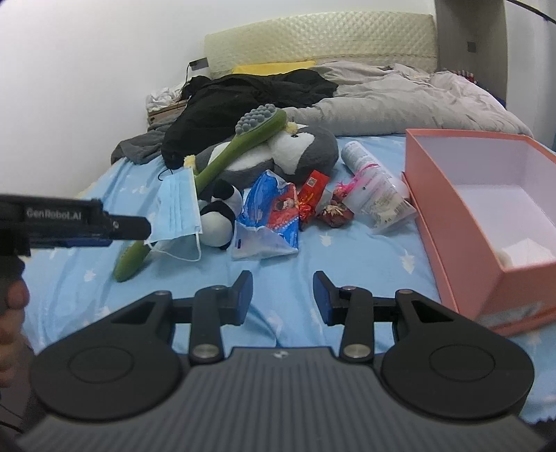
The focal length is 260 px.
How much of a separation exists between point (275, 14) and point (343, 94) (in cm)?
137.3

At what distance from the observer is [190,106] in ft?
2.397

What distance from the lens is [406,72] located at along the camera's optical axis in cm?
107.2

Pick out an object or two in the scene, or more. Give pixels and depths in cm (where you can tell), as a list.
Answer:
- box (487,216): 34.7 cm
- tissue pack (267,222)
- white bottle (358,155): 48.8 cm

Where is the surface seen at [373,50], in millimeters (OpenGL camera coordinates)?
(661, 1201, -1533)

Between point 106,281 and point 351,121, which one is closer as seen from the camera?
point 106,281

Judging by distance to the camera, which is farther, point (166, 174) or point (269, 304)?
point (166, 174)

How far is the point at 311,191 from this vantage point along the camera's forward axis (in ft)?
1.415

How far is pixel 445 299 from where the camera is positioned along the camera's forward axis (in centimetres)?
23.7

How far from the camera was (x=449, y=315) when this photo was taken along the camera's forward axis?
0.066m

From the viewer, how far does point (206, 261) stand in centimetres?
37.9

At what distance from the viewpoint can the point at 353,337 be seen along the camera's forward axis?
0.063 meters

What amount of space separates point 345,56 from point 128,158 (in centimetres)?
160.3

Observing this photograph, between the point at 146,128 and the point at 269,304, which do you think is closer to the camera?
the point at 269,304

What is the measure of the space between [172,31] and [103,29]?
738mm

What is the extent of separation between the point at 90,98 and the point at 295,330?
1761mm

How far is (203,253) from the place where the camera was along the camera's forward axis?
15.53 inches

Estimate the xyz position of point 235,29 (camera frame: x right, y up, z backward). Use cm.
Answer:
(-37.3, 144.6, -160.6)
